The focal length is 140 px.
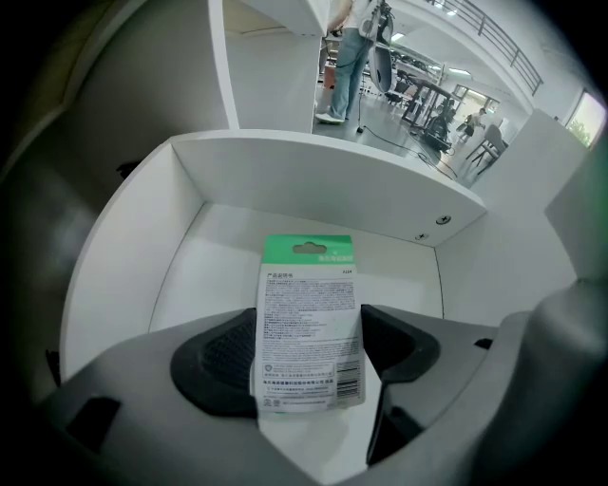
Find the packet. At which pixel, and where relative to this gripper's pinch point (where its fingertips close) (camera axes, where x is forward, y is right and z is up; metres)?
(308, 314), offset (-0.026, -0.006, 0.008)

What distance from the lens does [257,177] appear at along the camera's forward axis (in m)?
0.104

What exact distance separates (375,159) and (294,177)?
56 millimetres

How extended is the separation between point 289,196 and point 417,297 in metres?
0.151

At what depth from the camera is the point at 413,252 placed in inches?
5.16

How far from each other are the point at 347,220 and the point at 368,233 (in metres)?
0.027

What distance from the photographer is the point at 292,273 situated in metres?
0.095

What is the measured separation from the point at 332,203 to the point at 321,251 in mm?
42

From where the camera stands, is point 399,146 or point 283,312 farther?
point 399,146

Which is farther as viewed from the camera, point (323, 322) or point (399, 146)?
point (399, 146)

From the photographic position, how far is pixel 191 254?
4.44 inches

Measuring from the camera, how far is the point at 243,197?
124 millimetres

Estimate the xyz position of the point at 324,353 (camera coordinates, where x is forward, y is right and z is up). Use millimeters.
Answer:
(74, 12, -68)

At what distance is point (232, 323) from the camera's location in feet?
0.203

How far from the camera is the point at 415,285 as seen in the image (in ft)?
0.383

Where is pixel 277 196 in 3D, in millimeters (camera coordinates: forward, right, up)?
(118, -23, 38)

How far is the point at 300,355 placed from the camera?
0.073 metres

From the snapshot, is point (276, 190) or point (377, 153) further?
point (276, 190)
